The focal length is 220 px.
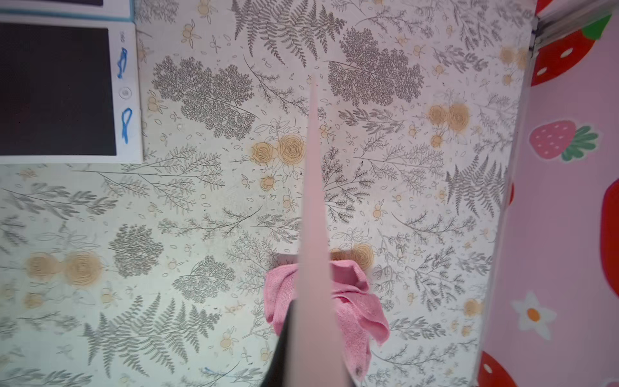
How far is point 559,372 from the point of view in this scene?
0.313 meters

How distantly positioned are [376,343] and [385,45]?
0.452 m

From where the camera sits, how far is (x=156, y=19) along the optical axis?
0.267m

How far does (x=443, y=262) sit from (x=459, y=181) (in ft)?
0.456

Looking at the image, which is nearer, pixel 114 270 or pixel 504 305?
pixel 114 270

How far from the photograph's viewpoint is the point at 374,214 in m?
0.356

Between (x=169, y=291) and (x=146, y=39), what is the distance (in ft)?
0.974

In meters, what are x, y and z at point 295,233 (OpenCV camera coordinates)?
(-0.021, 0.055, 0.320)

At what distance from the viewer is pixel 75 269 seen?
249mm

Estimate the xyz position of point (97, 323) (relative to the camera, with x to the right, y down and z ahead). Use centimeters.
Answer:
(-25.3, 14.5, 25.6)

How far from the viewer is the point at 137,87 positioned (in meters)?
0.263

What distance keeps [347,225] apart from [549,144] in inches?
14.34

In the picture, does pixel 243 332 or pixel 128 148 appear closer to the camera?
pixel 128 148

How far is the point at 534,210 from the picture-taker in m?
0.371

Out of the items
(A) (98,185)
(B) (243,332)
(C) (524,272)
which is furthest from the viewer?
(C) (524,272)

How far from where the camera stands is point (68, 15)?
0.240 metres

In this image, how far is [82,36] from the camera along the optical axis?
24.5 centimetres

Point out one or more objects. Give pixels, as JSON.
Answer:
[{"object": "pale strip", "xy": [313, 201]}]
